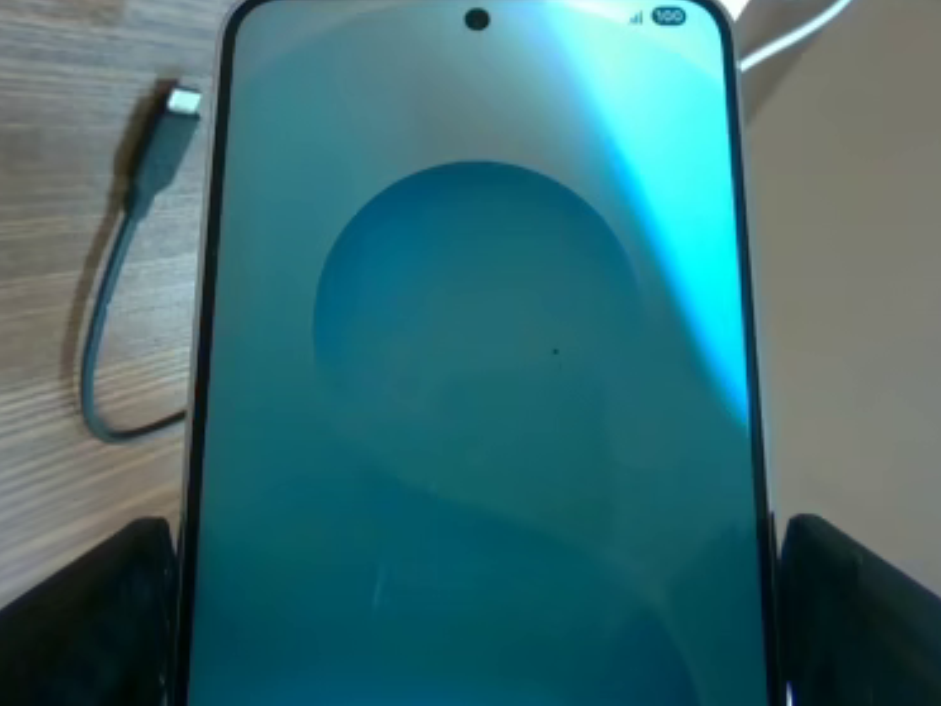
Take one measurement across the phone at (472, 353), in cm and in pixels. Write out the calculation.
Actual size ≈ 6.4 cm
Endpoints: (196, 353), (752, 353)
Size in the image = 752 − 196 = 556 px
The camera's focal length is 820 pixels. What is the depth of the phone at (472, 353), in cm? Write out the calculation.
Distance from the camera = focal length × actual size ÷ size in the image = 820 × 6.4 ÷ 556 = 9.4 cm
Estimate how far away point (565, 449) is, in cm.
9.3
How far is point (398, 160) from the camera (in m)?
0.10
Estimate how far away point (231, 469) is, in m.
0.09
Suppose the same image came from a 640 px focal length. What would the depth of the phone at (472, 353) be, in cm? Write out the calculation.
Distance from the camera = focal length × actual size ÷ size in the image = 640 × 6.4 ÷ 556 = 7.4 cm
